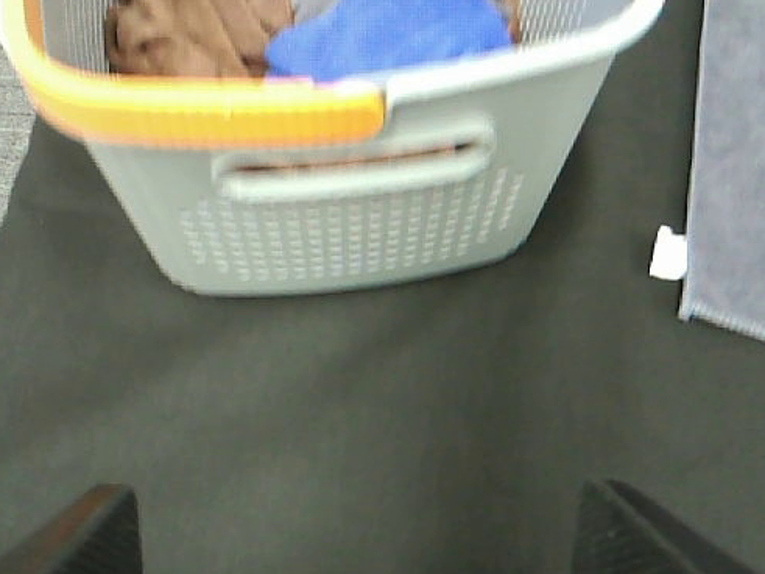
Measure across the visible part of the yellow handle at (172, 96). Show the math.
Actual size ≈ 12.6 cm
Opposite edges: (10, 53), (341, 141)
Apparent size = √((341 - 10)² + (141 - 53)²) = 342 px
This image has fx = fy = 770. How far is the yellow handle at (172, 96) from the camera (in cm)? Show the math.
Depth = focal length × actual size / apparent size = 770 × 12.6 / 342 = 28.4 cm
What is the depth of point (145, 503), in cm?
41.1
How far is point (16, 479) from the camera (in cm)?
41.7
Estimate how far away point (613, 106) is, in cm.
51.7
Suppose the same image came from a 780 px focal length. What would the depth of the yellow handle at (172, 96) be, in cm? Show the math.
Depth = focal length × actual size / apparent size = 780 × 12.6 / 342 = 28.7 cm
